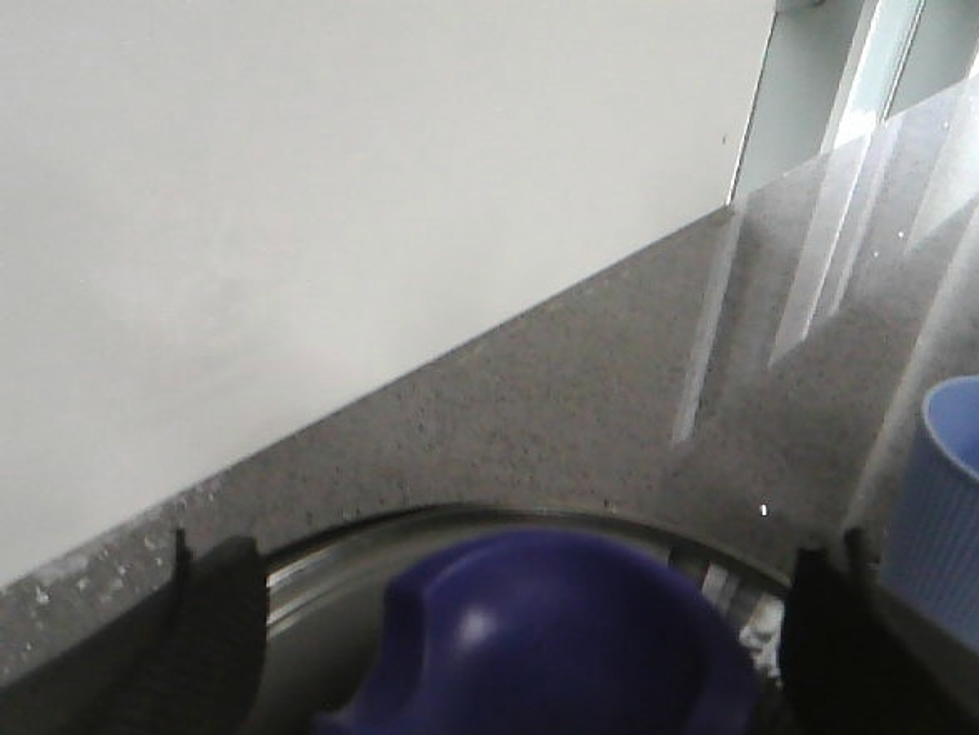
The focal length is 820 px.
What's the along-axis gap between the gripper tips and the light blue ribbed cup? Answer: 16.0 centimeters
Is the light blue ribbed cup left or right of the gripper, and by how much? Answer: right by 16.4 centimeters
